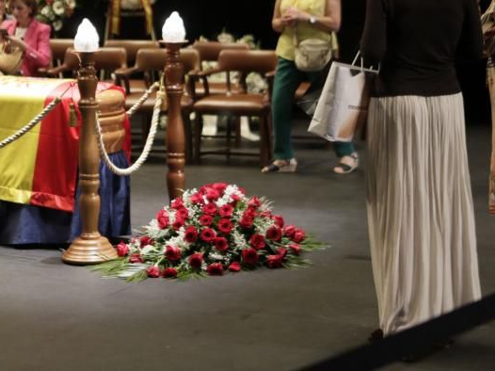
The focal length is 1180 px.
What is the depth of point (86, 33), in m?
4.84
